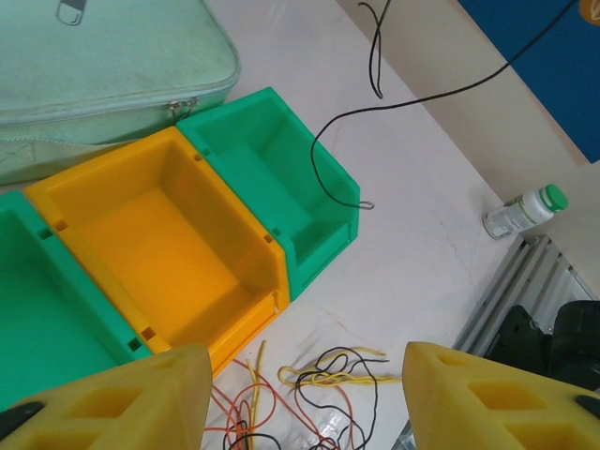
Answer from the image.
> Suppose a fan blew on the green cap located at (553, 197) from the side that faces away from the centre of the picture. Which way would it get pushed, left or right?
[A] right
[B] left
[B]
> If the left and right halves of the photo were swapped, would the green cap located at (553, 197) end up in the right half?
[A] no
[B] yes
[A]
